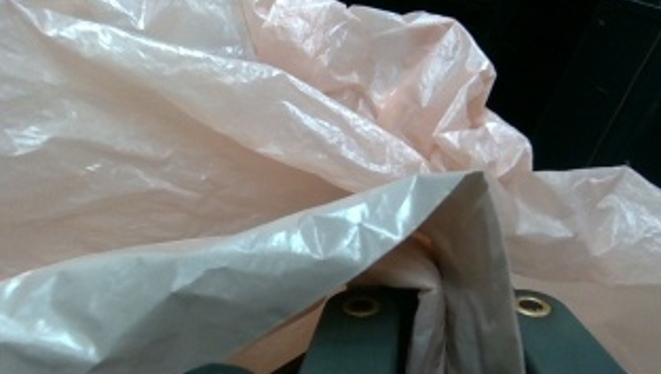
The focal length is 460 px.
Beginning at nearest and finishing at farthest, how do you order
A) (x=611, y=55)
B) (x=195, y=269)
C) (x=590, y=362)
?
1. (x=590, y=362)
2. (x=195, y=269)
3. (x=611, y=55)

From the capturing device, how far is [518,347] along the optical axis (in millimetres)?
63

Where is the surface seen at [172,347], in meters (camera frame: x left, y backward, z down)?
(0.028, -0.083, 0.029)

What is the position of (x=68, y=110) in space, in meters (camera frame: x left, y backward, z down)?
(0.086, -0.162, -0.025)

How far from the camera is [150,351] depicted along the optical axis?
8.3cm

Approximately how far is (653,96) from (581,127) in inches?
8.42

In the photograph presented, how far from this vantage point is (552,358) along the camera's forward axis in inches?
2.40

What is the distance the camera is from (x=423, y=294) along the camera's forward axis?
78 millimetres

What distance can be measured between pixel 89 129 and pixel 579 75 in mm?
1506

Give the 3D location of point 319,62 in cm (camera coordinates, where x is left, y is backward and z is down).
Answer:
(0.3, -17.8, -4.7)

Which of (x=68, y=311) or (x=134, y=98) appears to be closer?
(x=68, y=311)

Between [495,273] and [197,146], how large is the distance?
0.123m

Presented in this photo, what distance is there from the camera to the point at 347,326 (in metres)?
0.072

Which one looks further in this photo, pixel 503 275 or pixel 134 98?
pixel 134 98

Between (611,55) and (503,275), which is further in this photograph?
(611,55)

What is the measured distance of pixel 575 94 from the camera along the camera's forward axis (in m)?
1.382

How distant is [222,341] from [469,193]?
5.0cm

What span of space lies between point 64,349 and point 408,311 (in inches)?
2.43

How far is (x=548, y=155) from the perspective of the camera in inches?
58.40

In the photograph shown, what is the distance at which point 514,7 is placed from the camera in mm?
1372

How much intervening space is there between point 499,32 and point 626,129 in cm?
49.4

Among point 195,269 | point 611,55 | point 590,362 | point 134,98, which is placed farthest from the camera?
point 611,55

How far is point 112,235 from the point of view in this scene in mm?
170
